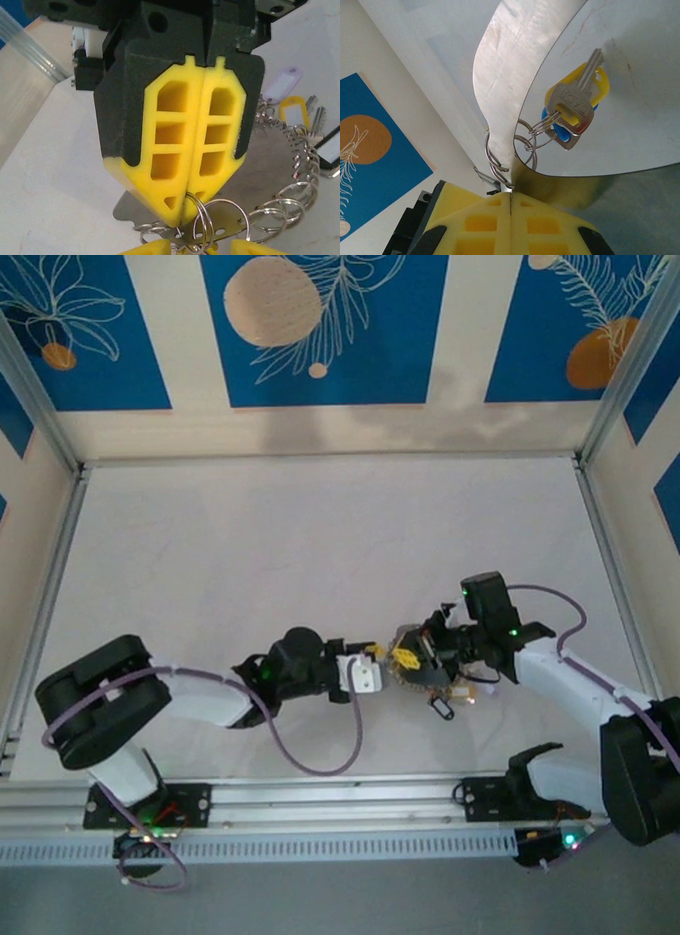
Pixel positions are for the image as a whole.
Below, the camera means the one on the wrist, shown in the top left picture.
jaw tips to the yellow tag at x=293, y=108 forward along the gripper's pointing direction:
158 millimetres.
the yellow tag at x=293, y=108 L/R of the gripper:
Right.
